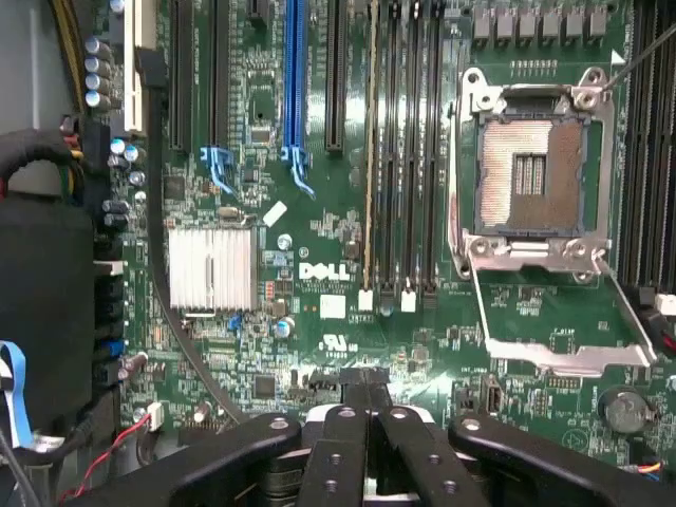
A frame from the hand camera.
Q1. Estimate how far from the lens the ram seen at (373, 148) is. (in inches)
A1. about 8.2 in

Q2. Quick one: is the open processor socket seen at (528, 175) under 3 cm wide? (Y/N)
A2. N

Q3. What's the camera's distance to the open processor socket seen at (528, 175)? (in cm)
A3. about 20.2 cm

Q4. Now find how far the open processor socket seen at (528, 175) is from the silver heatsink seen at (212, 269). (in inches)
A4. about 6.5 in

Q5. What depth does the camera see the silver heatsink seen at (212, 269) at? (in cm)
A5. about 21.5 cm

